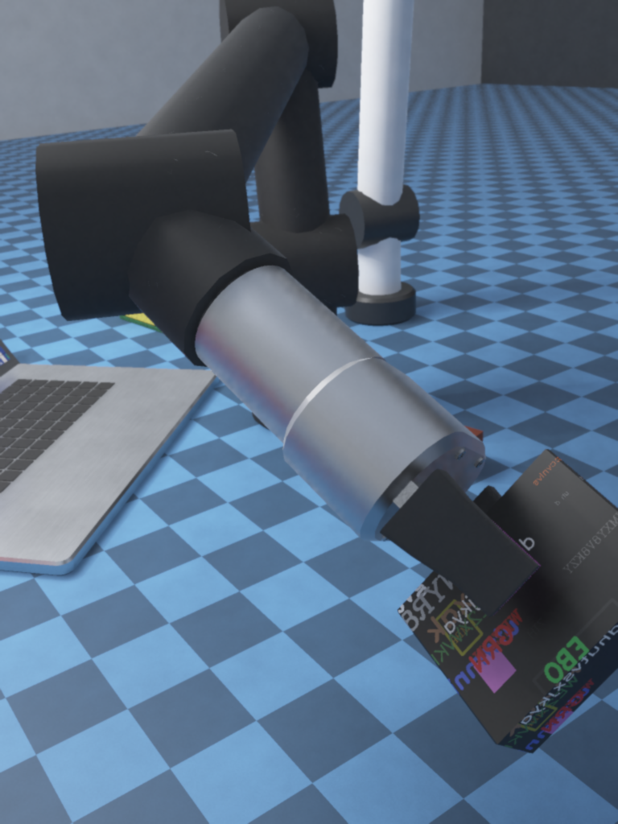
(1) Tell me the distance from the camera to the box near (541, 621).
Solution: Its depth is about 29.2 cm.
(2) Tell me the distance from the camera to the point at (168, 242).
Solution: Its depth is about 36.2 cm.
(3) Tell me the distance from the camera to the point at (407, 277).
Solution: Its depth is about 121.8 cm.
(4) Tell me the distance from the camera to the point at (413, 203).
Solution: Its depth is about 99.5 cm.
